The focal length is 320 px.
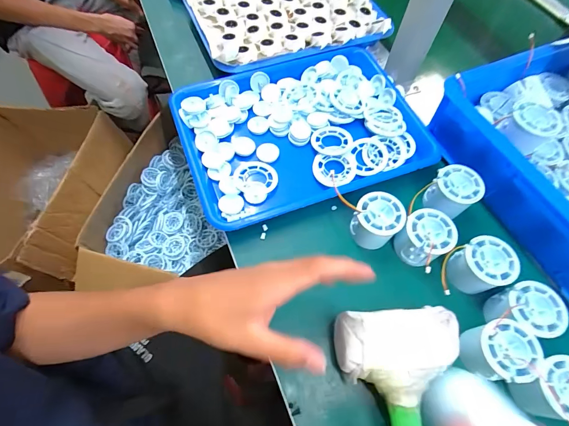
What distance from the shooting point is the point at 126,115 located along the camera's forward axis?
2.876 ft

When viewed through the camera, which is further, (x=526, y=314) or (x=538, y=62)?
(x=538, y=62)

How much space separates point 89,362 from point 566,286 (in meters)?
0.59

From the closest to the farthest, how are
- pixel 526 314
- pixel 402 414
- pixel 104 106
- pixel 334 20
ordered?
pixel 402 414, pixel 526 314, pixel 334 20, pixel 104 106

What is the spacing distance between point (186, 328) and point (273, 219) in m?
0.18

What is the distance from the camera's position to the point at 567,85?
1.550 ft

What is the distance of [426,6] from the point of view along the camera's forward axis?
0.44 meters

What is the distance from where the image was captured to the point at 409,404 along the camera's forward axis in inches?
11.23

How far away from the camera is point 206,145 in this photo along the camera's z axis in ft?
1.48

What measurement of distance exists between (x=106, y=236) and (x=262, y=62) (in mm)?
620

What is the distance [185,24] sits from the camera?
1.959 feet

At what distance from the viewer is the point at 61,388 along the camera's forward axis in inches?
13.56

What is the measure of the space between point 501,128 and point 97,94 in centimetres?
90.6

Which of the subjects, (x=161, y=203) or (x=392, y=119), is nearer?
(x=392, y=119)

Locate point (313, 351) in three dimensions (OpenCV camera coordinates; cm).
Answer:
(2.2, 10.7, 24.4)

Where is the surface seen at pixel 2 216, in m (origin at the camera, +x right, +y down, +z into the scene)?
(-0.944, 0.011, 1.063)

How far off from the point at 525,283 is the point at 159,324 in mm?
364

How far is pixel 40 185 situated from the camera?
1.01m

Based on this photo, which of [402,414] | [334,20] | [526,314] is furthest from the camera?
[334,20]

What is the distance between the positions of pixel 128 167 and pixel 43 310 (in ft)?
2.13

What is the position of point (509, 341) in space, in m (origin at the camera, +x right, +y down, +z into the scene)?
(0.221, 0.127, 0.312)

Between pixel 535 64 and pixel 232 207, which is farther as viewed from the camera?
pixel 535 64

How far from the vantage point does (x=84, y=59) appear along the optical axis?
0.81 m
